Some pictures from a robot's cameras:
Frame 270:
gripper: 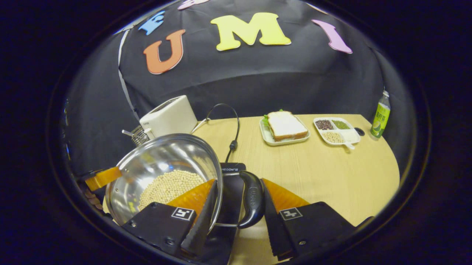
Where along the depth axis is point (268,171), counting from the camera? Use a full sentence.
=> From the viewpoint of this photo, point (268,171) is 0.255 m away.
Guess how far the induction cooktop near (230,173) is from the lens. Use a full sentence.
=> In this image, the depth of the induction cooktop near (230,173) is roughly 0.203 m.
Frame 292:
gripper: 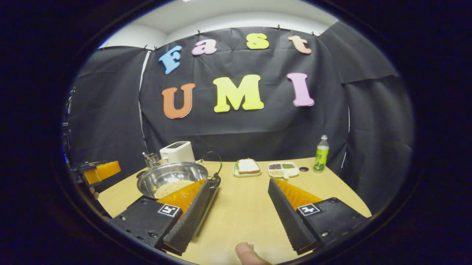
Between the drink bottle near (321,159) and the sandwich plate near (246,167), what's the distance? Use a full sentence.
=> distance from the drink bottle near (321,159) to the sandwich plate near (246,167) is roughly 0.379 m
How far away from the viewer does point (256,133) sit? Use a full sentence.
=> Relative to the camera, point (256,133) sits at a depth of 0.823 m.
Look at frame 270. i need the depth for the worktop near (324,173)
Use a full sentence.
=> Measured from the camera, the worktop near (324,173) is 0.205 m away.
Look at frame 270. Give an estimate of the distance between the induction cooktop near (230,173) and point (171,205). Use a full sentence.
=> Taking depth into account, the induction cooktop near (230,173) and point (171,205) are 0.139 m apart.
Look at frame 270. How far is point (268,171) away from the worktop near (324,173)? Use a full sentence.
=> The worktop near (324,173) lies at a distance from point (268,171) of about 0.140 m.
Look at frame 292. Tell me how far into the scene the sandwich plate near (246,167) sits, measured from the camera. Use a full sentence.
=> The distance between the lens and the sandwich plate near (246,167) is 0.592 m.
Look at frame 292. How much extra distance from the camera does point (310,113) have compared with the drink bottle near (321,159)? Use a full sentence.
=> From the camera, point (310,113) is more distant than the drink bottle near (321,159) by 0.290 m.
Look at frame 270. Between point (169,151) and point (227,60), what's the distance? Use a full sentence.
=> The straight-line distance between point (169,151) and point (227,60) is 0.505 m.
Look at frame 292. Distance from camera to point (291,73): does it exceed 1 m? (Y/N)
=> N
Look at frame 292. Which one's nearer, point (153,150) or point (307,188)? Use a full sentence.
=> Looking at point (153,150) and point (307,188), what sits nearer the lens is point (307,188).
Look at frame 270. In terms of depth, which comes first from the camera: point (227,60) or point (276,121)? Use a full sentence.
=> The nearer to the camera, of point (227,60) and point (276,121), is point (276,121).
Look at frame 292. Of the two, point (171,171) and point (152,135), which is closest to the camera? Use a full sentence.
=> Between point (171,171) and point (152,135), the one closer to the camera is point (171,171).
